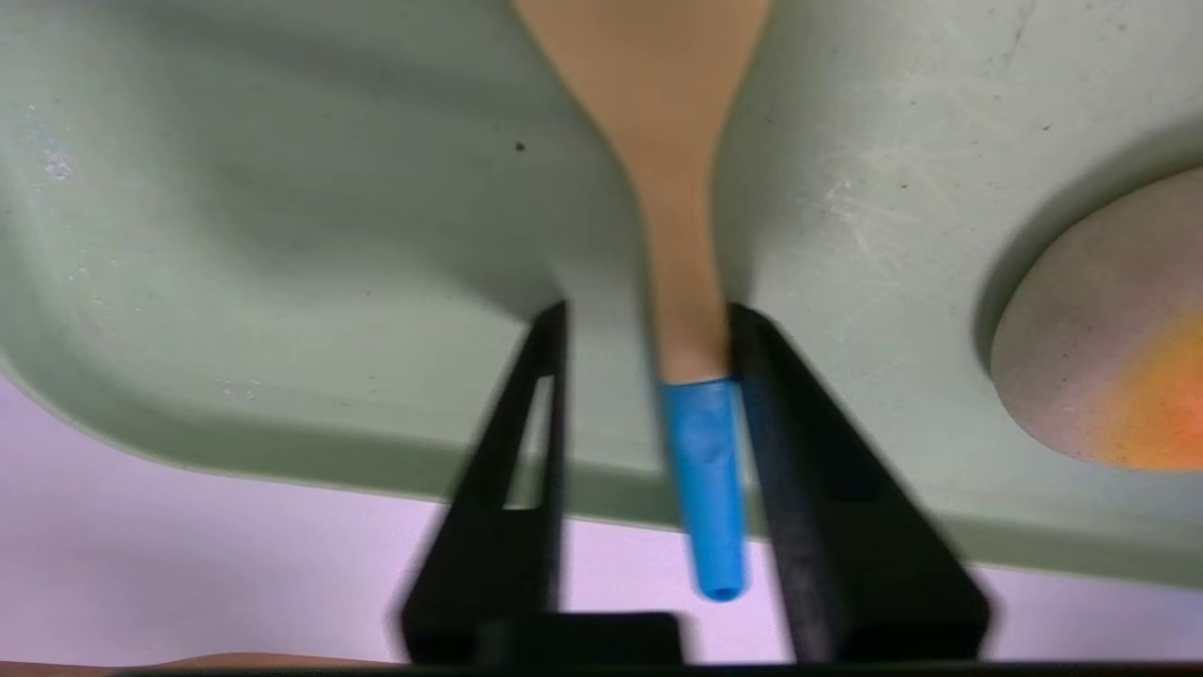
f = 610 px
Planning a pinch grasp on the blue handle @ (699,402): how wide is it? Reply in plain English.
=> Somewhere near 14 millimetres.
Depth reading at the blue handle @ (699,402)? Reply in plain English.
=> Approximately 124 millimetres.
